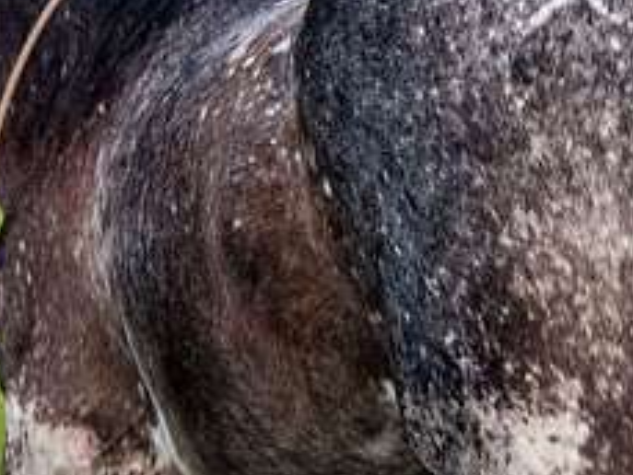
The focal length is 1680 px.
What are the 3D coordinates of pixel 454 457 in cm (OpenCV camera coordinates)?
(16, 26, 198)

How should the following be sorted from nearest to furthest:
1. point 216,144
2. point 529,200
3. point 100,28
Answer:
point 529,200 → point 216,144 → point 100,28

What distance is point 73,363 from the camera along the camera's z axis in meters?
2.63

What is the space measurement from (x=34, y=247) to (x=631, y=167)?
3.95 feet

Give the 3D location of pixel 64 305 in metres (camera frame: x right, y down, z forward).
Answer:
(-0.40, 0.11, 2.65)

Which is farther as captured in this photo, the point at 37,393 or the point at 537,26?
the point at 37,393

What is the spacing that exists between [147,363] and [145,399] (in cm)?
18

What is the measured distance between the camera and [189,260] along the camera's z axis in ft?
7.47

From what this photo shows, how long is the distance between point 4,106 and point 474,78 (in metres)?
1.26

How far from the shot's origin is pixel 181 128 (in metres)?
2.40

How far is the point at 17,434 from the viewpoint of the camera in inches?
108

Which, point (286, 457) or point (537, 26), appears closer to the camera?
point (537, 26)

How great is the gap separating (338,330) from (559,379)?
360 millimetres

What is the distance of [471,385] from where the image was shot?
6.33 ft

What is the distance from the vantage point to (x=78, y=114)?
2881mm

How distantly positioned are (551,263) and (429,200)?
0.17 metres

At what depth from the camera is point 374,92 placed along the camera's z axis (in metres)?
2.01

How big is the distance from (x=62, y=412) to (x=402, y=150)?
0.92 meters

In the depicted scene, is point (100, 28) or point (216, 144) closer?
point (216, 144)

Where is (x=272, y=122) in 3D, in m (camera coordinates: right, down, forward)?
(-0.06, -0.15, 2.20)

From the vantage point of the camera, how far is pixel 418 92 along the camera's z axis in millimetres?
1968

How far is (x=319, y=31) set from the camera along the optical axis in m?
2.11

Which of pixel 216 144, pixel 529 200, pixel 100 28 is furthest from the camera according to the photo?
pixel 100 28
